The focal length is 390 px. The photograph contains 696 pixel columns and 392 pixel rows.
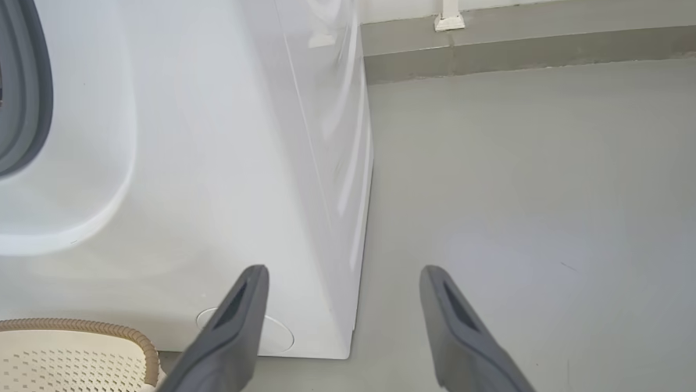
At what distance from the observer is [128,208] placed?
0.29 meters

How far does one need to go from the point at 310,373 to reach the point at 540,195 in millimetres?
424

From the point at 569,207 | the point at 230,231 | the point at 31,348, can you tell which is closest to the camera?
the point at 230,231

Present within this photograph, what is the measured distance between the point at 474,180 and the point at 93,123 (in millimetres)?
545

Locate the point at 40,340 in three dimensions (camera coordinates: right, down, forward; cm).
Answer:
(-33.5, 15.7, 39.2)

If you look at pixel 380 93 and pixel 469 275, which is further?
pixel 380 93

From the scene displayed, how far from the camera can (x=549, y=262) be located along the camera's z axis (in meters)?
0.50

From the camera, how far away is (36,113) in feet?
0.84

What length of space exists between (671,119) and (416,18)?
59.4 cm

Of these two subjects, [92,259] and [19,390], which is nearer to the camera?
[92,259]

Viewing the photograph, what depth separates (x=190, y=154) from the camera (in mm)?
245

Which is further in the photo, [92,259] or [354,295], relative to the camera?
[354,295]

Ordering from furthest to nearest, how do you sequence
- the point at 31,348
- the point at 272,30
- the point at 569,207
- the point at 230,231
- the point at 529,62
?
the point at 529,62, the point at 569,207, the point at 31,348, the point at 230,231, the point at 272,30

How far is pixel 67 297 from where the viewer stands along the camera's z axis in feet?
1.28

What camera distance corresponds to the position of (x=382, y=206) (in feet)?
2.05

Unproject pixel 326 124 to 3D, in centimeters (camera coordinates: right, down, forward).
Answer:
(-1.8, -6.1, 33.5)

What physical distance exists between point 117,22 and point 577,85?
34.60 inches

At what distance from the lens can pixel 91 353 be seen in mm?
393

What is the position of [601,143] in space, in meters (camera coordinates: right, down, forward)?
(0.427, -0.087, 0.667)

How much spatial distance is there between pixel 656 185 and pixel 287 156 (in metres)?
0.59

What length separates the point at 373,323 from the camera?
467mm

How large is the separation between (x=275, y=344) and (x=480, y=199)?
37.9 cm

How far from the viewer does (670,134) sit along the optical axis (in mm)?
657
